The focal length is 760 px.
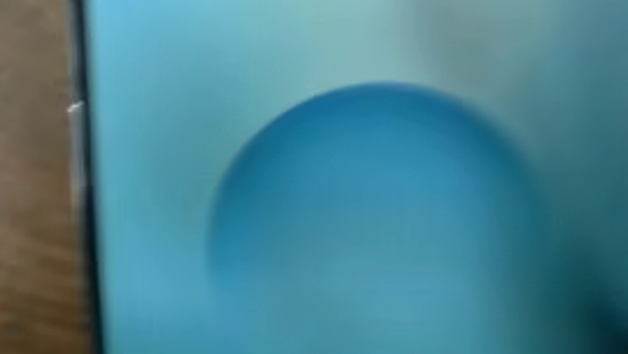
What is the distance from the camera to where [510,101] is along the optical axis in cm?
8.4

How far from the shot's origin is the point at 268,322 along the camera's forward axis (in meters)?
0.09

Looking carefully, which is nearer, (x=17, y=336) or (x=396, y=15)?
(x=396, y=15)

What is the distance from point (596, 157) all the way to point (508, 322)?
0.02 meters

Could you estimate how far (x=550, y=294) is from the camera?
0.299ft

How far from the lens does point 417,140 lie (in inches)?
3.36

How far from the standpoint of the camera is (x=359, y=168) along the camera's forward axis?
86 millimetres

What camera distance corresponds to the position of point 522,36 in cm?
8.2

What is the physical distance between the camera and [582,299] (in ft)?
0.30

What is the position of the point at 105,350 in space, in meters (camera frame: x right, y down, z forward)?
(-0.026, 0.021, 0.094)

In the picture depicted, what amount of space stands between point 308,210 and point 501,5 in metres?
0.03

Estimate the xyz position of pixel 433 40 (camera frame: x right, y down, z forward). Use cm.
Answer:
(1.3, -1.5, 8.3)

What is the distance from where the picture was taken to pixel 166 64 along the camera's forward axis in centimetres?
8.3

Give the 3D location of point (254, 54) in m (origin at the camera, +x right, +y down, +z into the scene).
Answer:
(-0.006, -0.013, 0.083)

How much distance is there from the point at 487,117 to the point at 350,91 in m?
0.02

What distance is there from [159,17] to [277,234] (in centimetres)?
2.8

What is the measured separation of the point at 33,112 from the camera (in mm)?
93
